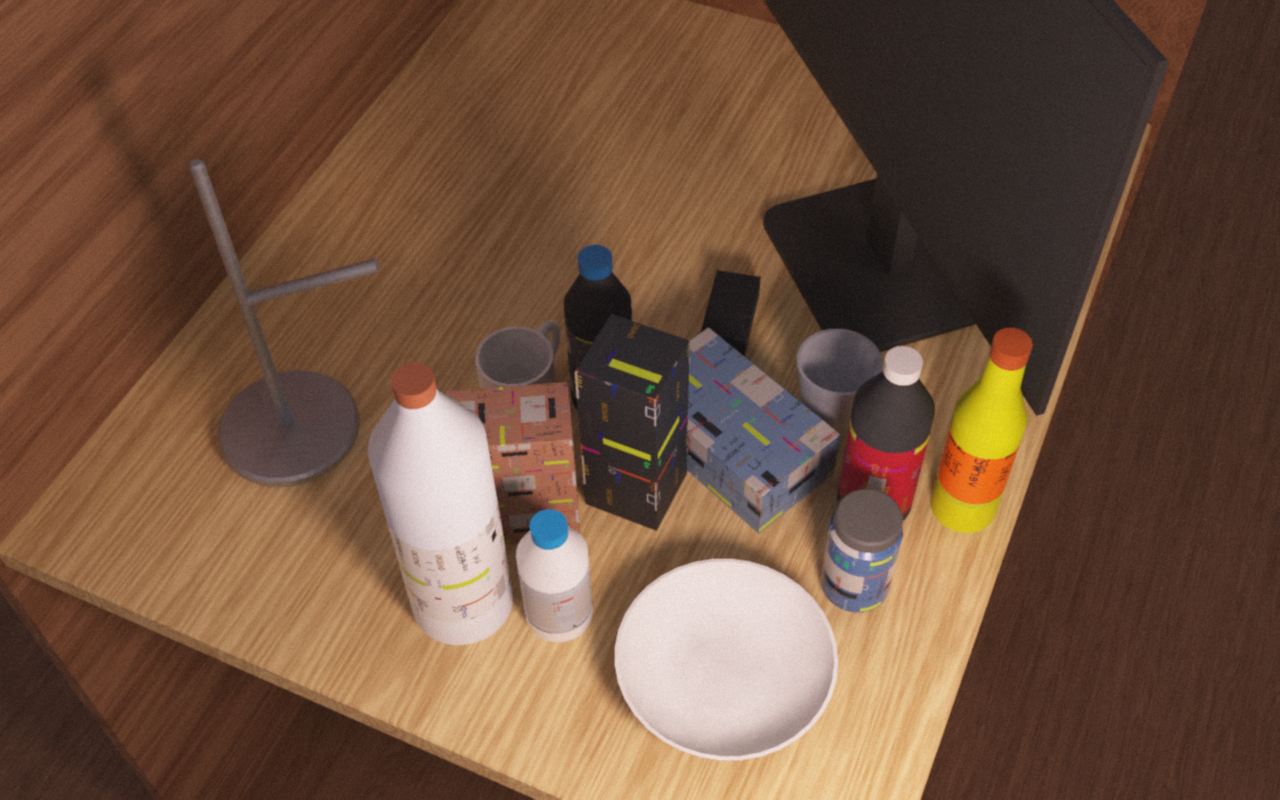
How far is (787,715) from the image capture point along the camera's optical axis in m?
1.152

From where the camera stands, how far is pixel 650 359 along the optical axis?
3.762 ft

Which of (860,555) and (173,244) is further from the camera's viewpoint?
(173,244)

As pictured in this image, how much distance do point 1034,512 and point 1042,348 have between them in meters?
1.083

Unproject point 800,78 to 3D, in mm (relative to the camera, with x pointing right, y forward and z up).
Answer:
(188, 1653, 376)

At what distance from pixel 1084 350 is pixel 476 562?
1.543 meters

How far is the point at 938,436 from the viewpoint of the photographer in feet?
4.383

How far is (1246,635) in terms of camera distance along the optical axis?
2.044 m

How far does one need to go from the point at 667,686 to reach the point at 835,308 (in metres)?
0.446

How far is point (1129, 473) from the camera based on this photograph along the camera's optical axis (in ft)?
7.281

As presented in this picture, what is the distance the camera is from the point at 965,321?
55.50 inches

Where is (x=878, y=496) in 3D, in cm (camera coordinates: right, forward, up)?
(19.6, 116.1, -7.9)

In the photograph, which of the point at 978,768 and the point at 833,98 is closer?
the point at 833,98

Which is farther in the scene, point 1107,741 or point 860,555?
point 1107,741

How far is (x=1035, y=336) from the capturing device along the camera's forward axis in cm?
115.9

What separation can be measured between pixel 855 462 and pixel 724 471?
0.117 meters

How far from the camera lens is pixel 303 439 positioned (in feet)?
4.352
